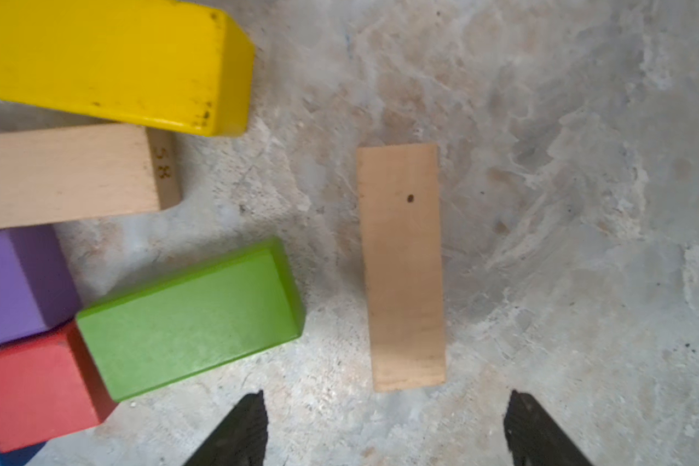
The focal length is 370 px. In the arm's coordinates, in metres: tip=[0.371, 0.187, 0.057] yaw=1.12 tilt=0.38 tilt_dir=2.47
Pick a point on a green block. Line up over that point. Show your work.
Green block: at (208, 315)
Spot straight below the gripper: (375, 361)
Error right in the image ≈ -0.050 m
Error up in the image ≈ 0.019 m
Image right, in the arm's axes = (cos(yaw), sin(yaw)) = (cos(1.12), sin(1.12)) = (0.436, 0.900)
Image up, in the arm's axes = (-sin(yaw), cos(yaw)) = (-0.900, 0.436)
Move = error right × image right + error up × image up = -0.050 × (0.436, 0.900) + 0.019 × (-0.900, 0.436) = (-0.039, -0.037) m
Target = tip + move = (0.371, 0.187) + (-0.039, -0.037) = (0.332, 0.150) m
Distance to move = √((-0.039)² + (-0.037)²) = 0.054 m
Lined up before moving (within 0.02 m)? 0.054 ≥ 0.02, so no
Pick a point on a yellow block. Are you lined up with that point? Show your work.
Yellow block: at (66, 44)
Spot straight below the gripper: (375, 361)
Error right in the image ≈ -0.072 m
Error up in the image ≈ 0.087 m
Image right, in the arm's axes = (cos(yaw), sin(yaw)) = (cos(1.12), sin(1.12)) = (0.436, 0.900)
Image up, in the arm's axes = (-sin(yaw), cos(yaw)) = (-0.900, 0.436)
Move = error right × image right + error up × image up = -0.072 × (0.436, 0.900) + 0.087 × (-0.900, 0.436) = (-0.110, -0.027) m
Target = tip + move = (0.371, 0.187) + (-0.110, -0.027) = (0.261, 0.160) m
Distance to move = √((-0.110)² + (-0.027)²) = 0.113 m
Lined up (within 0.02 m)? 0.113 ≥ 0.02, so no
